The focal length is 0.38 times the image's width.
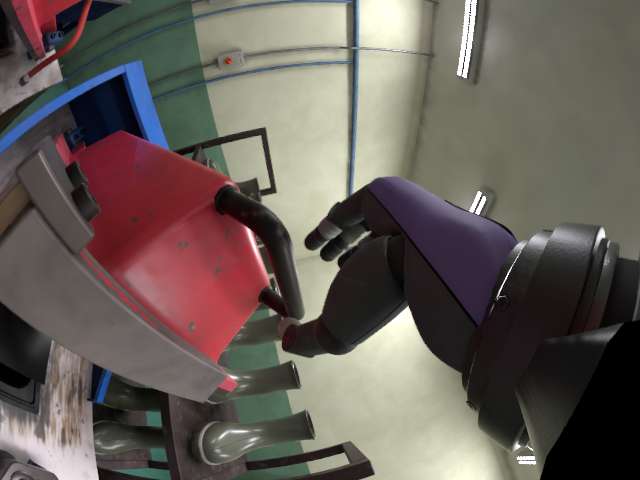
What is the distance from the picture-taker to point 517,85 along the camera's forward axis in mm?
910

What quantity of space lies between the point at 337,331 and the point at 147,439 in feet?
2.52

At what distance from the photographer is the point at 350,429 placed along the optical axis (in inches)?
67.25

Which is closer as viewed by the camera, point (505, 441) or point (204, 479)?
point (505, 441)

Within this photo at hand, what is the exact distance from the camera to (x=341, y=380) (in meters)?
2.04

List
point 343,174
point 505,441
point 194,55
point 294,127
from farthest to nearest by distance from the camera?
point 343,174 > point 294,127 > point 194,55 > point 505,441

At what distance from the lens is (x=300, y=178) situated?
217.5cm

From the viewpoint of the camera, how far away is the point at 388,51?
4.810 feet

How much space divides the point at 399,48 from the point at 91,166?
2110mm

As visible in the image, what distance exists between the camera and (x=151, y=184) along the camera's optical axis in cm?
17.1

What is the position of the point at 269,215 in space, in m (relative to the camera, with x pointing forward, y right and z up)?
(0.154, -0.032, 0.016)

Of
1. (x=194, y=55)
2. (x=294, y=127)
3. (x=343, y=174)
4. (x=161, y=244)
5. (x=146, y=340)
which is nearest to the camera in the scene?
(x=146, y=340)

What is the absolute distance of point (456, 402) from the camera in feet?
5.75

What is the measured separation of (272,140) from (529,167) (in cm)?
186.2

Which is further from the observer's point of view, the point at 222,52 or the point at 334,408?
the point at 334,408

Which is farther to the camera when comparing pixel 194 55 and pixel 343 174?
pixel 343 174

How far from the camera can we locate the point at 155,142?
44.7 centimetres

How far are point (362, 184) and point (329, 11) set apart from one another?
166.0 centimetres

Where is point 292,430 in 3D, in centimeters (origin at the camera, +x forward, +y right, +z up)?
(45.3, -6.5, -45.0)

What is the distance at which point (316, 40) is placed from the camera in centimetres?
131.6

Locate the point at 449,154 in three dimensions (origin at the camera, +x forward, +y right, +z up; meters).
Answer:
(1.773, 1.091, 0.720)

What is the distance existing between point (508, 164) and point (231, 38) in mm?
2005

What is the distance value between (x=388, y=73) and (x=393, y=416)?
9.750ft
